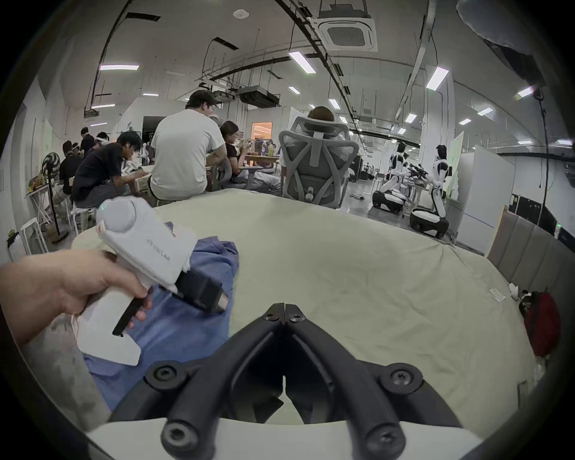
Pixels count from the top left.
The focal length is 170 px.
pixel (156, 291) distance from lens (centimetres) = 26.8
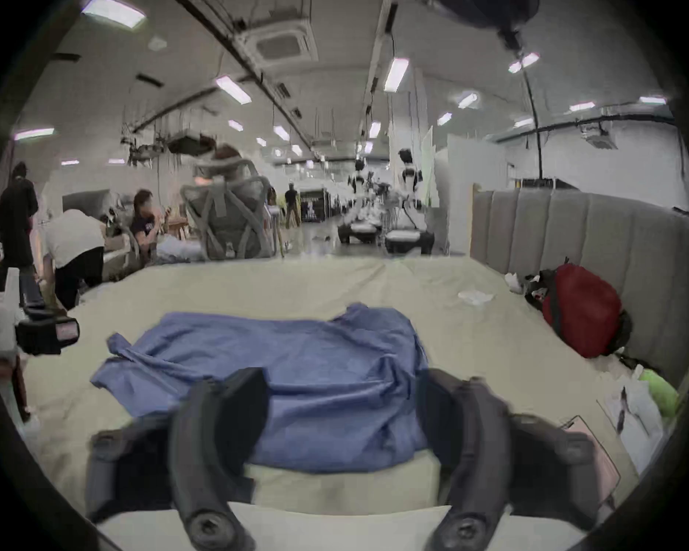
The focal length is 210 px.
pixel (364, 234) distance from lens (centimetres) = 365.9
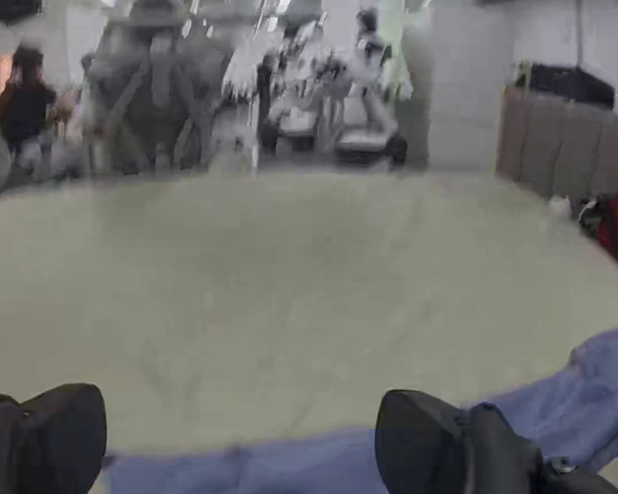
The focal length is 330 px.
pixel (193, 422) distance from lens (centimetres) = 25.7
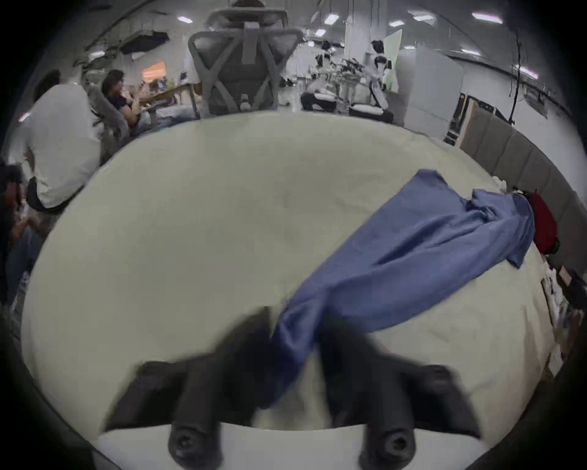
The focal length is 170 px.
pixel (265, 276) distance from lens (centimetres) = 15.0
